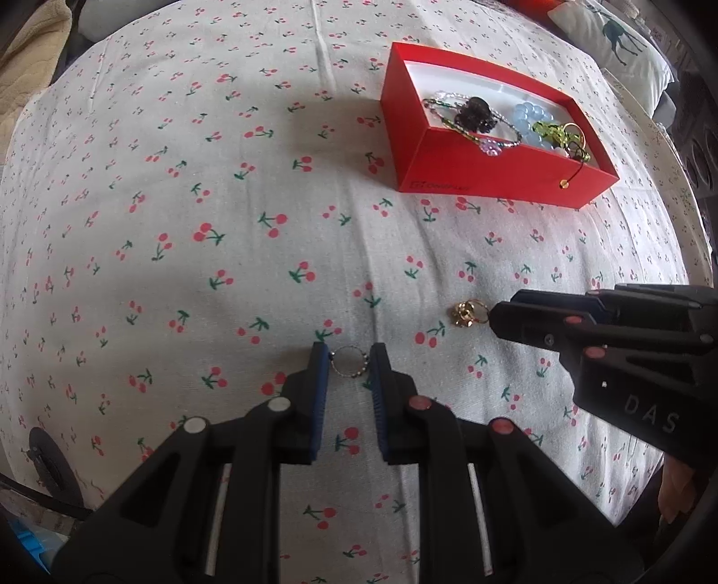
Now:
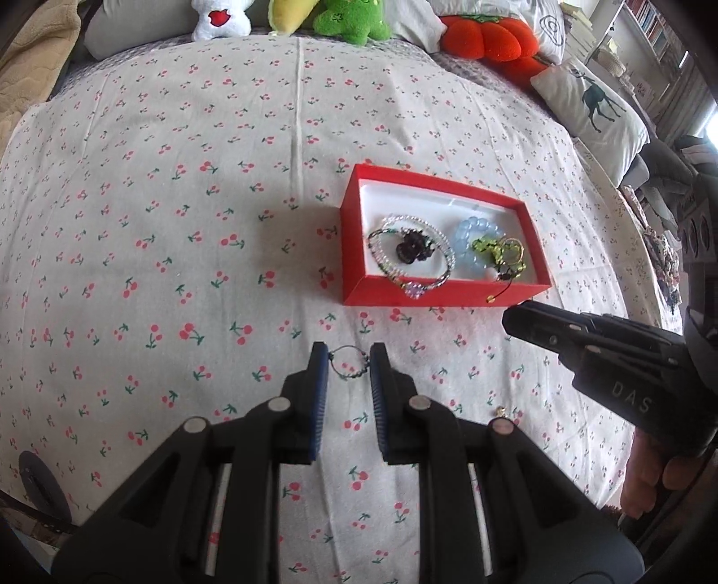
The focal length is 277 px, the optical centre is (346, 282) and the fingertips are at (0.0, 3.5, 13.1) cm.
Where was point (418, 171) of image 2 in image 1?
[465, 55]
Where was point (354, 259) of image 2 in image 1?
[406, 128]
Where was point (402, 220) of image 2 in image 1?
[454, 97]
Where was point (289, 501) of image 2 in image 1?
[343, 457]
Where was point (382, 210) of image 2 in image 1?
[430, 88]
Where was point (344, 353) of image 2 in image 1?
[410, 243]
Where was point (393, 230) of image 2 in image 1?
[446, 104]
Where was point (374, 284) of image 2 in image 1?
[440, 141]
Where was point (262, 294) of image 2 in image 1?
[298, 178]
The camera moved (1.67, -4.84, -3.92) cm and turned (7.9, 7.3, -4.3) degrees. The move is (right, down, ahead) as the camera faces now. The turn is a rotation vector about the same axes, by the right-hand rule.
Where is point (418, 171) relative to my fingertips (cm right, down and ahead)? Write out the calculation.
Match in image 1: (465, 55)
Lens distortion: too large to triangulate
Depth ≈ 26.5 cm
Right of the camera ≈ 7.5 cm
Down from the camera ≈ -11.6 cm
From the fingertips = (right, down, depth) - fingertips = (7.5, -11.6, 26.5) - (0.0, 3.5, 13.1) = (7.5, -15.1, 13.4) cm
Would the fingertips close on that exact spot? no
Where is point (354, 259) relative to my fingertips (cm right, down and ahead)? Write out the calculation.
Match in image 1: (406, 128)
Lens distortion: too large to triangulate
Depth ≈ 18.3 cm
Right of the camera = (x - centre x) × depth / focal length = (354 - 346) × 18.3 / 277 = 0.5 cm
Down from the camera = (y - centre y) × depth / focal length = (259 - 282) × 18.3 / 277 = -1.5 cm
From the fingertips = (right, down, depth) - fingertips = (0.5, -1.5, 18.3) - (0.0, 3.5, 13.1) = (0.5, -5.0, 5.2) cm
Would the fingertips close on that exact spot? no
